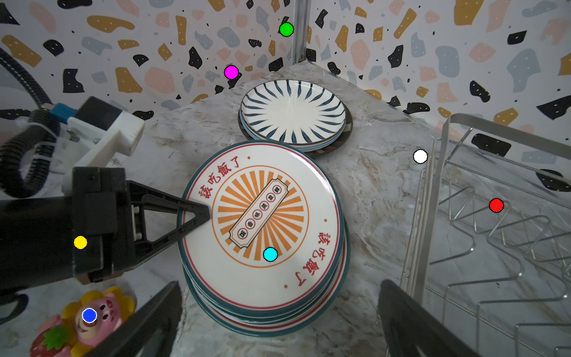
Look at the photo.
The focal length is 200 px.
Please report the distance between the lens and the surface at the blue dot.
Around 18.7 centimeters.
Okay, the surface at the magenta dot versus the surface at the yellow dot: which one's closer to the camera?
The surface at the yellow dot, it seems.
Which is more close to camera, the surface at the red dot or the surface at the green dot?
It looks like the surface at the red dot is nearer.
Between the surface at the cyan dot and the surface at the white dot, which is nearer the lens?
The nearer one is the surface at the cyan dot.
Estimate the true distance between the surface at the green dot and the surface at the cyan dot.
Approximately 60.8 centimeters.
